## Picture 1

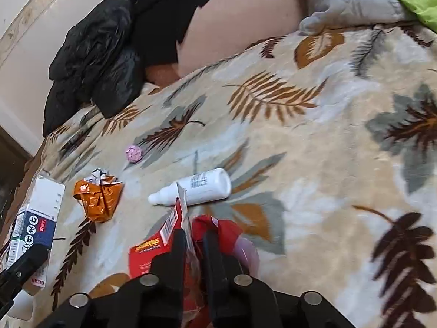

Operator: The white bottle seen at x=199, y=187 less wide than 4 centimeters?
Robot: yes
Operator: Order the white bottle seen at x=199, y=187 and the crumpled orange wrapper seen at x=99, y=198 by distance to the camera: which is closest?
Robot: the white bottle
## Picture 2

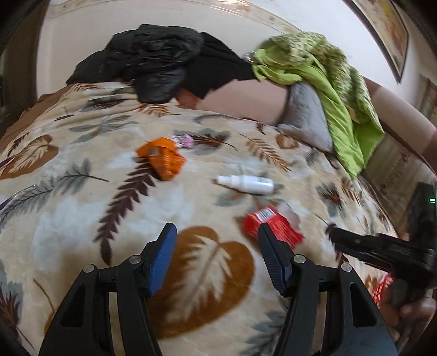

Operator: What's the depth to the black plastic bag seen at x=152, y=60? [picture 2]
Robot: 41.5 centimeters
